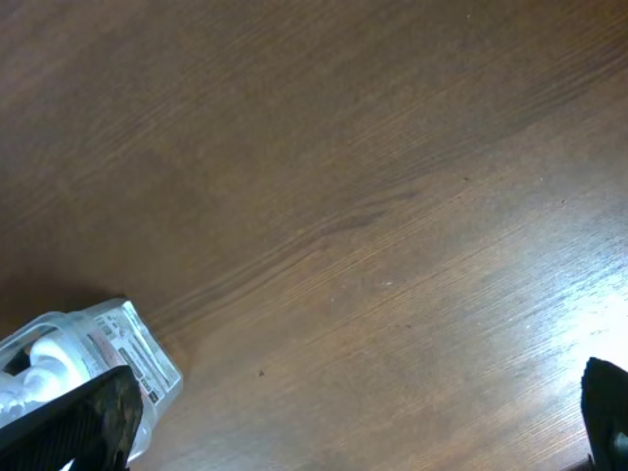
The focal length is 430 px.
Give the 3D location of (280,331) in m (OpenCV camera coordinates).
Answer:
(-0.031, 0.093, 0.413)

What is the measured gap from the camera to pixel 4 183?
1.424 ft

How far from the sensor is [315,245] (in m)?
0.397

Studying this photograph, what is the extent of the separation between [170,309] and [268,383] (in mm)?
121

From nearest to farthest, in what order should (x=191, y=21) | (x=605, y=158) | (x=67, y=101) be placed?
(x=605, y=158)
(x=191, y=21)
(x=67, y=101)

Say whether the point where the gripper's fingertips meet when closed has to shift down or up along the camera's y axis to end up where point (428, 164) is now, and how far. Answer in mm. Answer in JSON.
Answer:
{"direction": "up", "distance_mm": 98}

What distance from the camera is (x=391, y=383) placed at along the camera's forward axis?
405 mm

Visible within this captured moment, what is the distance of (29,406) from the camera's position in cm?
31.9

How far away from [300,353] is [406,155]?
21.3 cm

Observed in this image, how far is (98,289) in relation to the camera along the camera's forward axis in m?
0.434

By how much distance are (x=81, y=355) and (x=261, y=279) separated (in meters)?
0.155

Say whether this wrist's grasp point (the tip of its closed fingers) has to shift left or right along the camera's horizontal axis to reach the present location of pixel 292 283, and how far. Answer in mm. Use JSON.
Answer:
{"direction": "left", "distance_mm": 26}

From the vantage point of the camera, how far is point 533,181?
361mm

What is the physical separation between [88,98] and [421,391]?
0.420 metres

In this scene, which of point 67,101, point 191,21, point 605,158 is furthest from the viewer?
point 67,101

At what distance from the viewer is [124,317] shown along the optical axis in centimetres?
40.1

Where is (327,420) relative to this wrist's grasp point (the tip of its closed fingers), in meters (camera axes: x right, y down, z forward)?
(0.008, 0.149, 0.325)

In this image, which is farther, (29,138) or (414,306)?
(29,138)

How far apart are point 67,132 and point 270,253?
22.5cm

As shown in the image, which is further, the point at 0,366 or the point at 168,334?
the point at 168,334

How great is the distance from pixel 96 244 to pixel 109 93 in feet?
0.472

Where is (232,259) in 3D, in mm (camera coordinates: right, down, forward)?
(-77, 23, 410)

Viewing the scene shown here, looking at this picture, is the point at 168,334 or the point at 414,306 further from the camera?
the point at 168,334

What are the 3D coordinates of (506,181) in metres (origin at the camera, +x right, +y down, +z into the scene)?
(0.172, -0.048, 0.365)

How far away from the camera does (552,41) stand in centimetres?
34.5

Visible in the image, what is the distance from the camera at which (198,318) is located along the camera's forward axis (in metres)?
0.423

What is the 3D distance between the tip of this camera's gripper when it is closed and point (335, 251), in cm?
30.1
